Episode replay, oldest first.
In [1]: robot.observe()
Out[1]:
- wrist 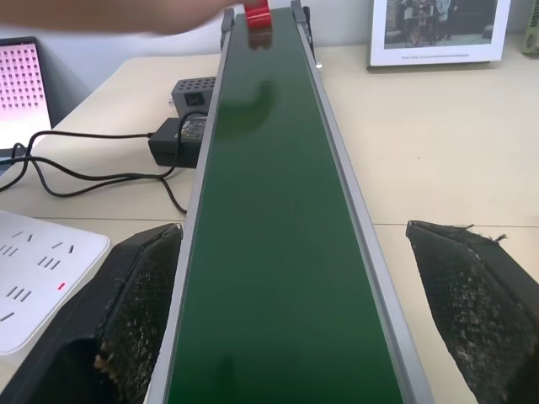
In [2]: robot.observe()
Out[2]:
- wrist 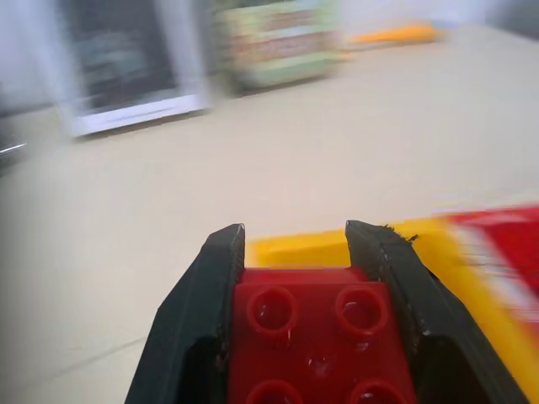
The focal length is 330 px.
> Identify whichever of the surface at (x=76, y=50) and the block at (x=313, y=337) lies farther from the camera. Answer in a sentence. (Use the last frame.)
Of the pair the surface at (x=76, y=50) and the block at (x=313, y=337), the one farther out is the surface at (x=76, y=50).
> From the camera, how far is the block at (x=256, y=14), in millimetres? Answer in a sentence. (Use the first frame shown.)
From the lens, the block at (x=256, y=14) is about 470 mm away.
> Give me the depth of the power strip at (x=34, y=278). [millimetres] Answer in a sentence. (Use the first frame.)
Measured from the camera, the power strip at (x=34, y=278) is 235 mm away.
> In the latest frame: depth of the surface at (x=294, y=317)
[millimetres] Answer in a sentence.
In camera coordinates, the surface at (x=294, y=317) has a depth of 64 mm.
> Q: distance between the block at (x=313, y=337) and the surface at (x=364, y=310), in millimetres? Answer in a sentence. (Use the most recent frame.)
The real-world distance between the block at (x=313, y=337) and the surface at (x=364, y=310) is approximately 12 mm.
